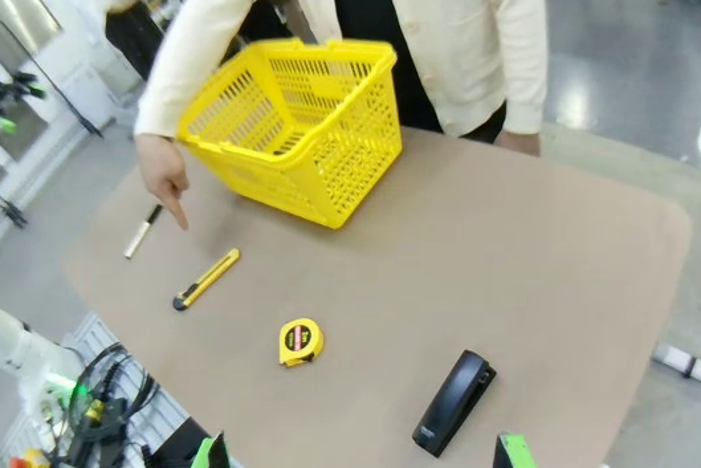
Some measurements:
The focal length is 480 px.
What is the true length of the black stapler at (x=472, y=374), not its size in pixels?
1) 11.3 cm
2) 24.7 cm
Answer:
1) 11.3 cm
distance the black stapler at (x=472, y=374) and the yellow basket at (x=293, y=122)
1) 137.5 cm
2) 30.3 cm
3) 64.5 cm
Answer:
3) 64.5 cm
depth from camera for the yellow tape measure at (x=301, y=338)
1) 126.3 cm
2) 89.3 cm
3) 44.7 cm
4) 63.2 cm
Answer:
4) 63.2 cm
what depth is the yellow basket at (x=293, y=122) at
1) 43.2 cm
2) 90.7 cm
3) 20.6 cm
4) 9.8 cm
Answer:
2) 90.7 cm
